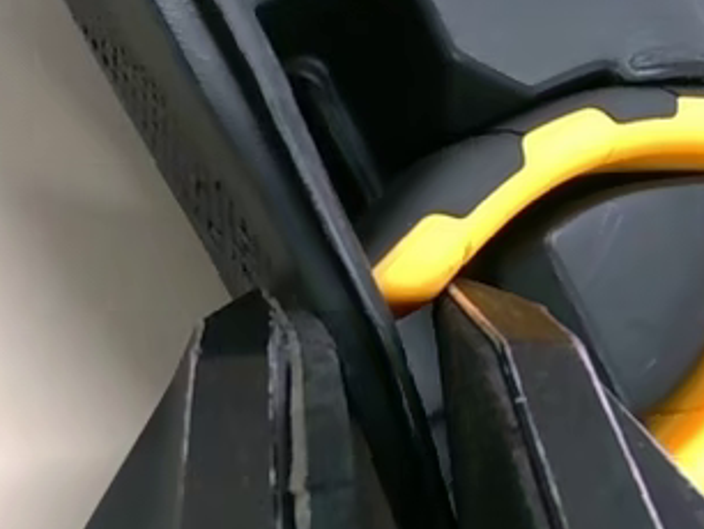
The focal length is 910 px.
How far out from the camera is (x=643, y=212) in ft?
0.384

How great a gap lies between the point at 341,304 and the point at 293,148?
0.050 feet

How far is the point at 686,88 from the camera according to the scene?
0.401 ft

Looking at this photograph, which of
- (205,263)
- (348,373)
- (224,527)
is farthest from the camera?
(205,263)

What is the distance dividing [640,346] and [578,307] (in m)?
0.011

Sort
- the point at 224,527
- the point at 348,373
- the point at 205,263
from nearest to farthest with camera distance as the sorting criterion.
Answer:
1. the point at 224,527
2. the point at 348,373
3. the point at 205,263

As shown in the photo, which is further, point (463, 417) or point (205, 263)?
point (205, 263)

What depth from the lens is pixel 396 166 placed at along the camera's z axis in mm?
113

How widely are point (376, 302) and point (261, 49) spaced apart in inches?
1.02

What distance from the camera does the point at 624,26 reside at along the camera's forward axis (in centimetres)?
11.8

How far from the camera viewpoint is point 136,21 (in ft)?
0.281

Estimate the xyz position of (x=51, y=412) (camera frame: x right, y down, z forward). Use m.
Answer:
(-0.035, 0.017, 0.106)

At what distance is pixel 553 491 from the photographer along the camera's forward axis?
63mm

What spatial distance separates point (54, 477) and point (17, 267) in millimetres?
26

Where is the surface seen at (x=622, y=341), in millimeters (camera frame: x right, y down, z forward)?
(33, 9, 112)

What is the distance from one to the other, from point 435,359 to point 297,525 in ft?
0.116

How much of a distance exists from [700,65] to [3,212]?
9.5cm

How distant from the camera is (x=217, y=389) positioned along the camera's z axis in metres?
0.070

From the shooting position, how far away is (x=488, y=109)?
107 mm

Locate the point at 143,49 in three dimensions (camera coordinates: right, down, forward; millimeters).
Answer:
(-20, -21, 88)

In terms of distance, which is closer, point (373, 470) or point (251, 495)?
point (251, 495)

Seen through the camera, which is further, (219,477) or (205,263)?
(205,263)

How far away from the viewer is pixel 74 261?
11.3cm
